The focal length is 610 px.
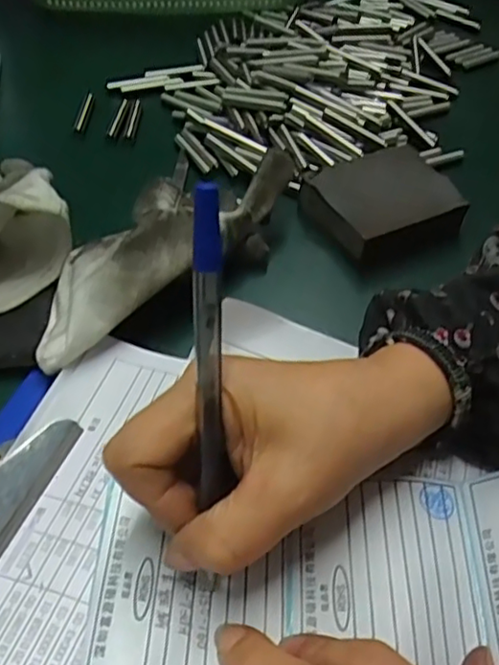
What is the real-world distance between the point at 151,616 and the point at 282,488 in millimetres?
68

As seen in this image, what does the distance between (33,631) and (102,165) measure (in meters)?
0.304

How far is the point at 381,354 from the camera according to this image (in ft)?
0.780

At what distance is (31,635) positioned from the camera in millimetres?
211

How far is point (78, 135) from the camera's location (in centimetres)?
43.0

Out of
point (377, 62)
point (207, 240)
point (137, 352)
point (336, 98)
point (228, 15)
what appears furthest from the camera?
point (228, 15)

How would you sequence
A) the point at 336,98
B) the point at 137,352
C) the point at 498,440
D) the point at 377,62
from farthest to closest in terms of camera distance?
the point at 377,62 → the point at 336,98 → the point at 137,352 → the point at 498,440

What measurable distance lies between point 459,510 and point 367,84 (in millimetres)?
331

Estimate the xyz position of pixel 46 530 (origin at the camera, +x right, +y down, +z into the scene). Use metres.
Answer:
(-0.076, 0.075, 0.237)

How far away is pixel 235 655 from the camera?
0.644ft

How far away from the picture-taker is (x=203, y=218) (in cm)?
17.0

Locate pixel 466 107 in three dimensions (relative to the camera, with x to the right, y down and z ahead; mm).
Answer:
(172, -178, 475)

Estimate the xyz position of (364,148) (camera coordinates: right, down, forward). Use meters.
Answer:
(0.078, -0.125, 0.411)

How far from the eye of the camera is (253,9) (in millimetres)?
548

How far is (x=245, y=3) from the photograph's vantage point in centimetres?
54.2

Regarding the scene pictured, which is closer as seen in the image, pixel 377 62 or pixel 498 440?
pixel 498 440

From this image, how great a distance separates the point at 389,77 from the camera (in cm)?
47.4

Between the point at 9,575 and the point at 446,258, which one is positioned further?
the point at 446,258

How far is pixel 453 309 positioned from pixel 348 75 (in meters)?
0.283

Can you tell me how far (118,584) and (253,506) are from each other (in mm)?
64

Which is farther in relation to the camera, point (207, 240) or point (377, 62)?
point (377, 62)

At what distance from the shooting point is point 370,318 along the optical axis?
27.6cm

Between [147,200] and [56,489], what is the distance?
15.3 centimetres
